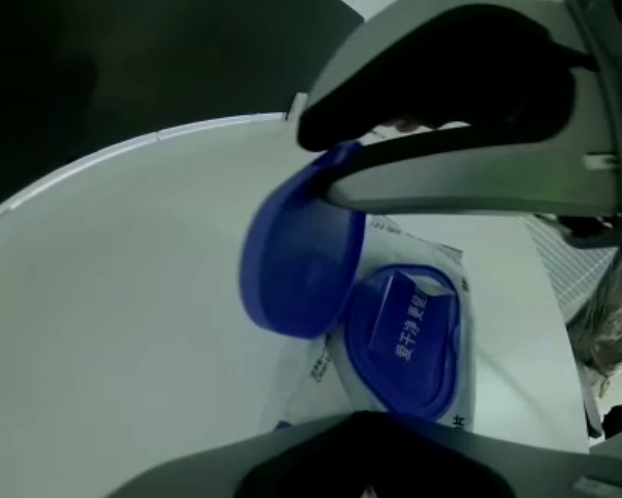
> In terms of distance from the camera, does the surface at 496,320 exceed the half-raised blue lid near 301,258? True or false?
True
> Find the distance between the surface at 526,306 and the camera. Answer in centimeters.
It's 19.8 cm away.
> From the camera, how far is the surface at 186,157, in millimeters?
Maybe 271 mm.
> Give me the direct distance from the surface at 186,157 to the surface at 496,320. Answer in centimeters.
The distance is about 38.4 cm.
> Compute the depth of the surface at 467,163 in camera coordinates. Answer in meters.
Approximately 0.060 m.
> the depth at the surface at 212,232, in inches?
7.4 in from the camera.
